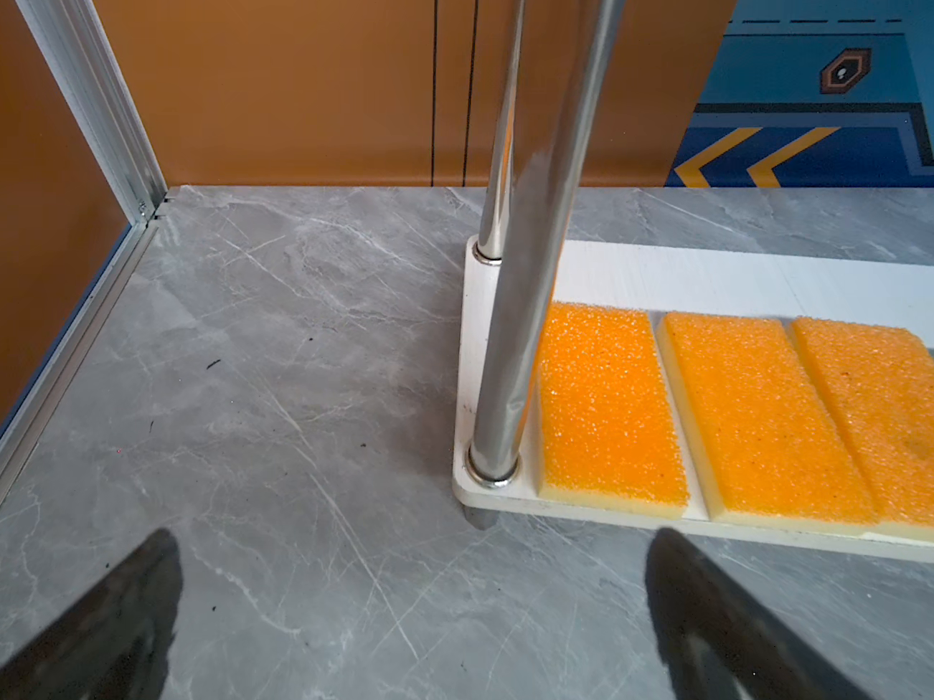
**Question:** For the next grasp on the sponge located at x=611, y=450, shift left or shift right? Tell me briefly.
**Answer:** Should be right.

**Question:** How far should I advance the hand so its fingertips are level with the sponge located at x=611, y=450? A rough figure will do. Tell me briefly.
**Answer:** Around 121 mm forward.

